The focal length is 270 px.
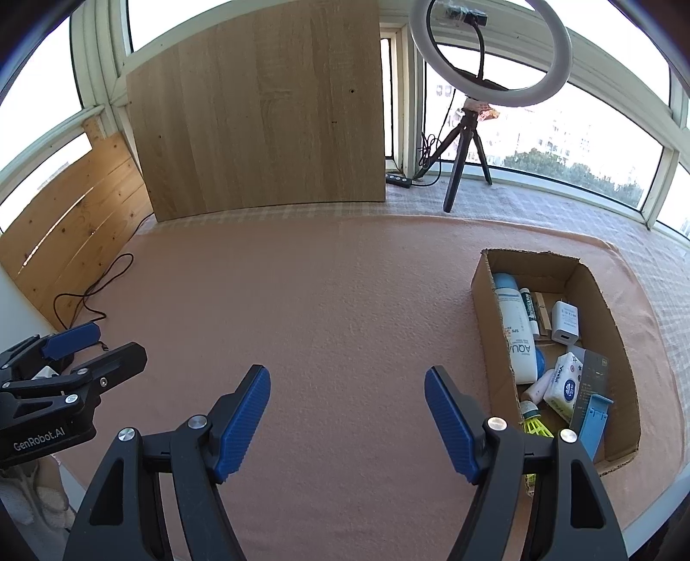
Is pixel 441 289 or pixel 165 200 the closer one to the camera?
pixel 441 289

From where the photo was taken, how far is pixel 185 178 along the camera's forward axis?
459mm

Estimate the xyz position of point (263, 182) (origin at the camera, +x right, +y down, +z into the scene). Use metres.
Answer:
(-0.160, -0.227, 0.463)

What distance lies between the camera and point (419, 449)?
21.2 cm

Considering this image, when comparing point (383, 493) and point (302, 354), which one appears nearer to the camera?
point (383, 493)

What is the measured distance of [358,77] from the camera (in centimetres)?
32.0

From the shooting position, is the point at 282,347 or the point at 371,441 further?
the point at 282,347

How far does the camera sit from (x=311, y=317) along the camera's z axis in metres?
0.316

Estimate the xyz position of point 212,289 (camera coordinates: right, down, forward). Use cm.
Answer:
(-20.0, -1.5, 36.2)

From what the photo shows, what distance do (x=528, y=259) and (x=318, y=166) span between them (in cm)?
37.3

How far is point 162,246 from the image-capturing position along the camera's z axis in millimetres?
460

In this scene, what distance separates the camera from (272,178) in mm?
456

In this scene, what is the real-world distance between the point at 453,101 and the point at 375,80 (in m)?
0.154

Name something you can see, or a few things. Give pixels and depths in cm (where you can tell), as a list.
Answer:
- pink cloth (345,302): 32.7 cm
- blue holder (593,421)
- tissue pack (563,384): 18.0 cm
- white charger (566,322): 23.9 cm
- yellow shuttlecock (535,425): 17.5 cm
- slim tube (528,304): 27.6 cm

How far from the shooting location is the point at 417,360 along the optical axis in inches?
10.62

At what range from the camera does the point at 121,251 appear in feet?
1.575

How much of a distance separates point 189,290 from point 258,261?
122 millimetres

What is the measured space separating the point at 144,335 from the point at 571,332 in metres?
0.580
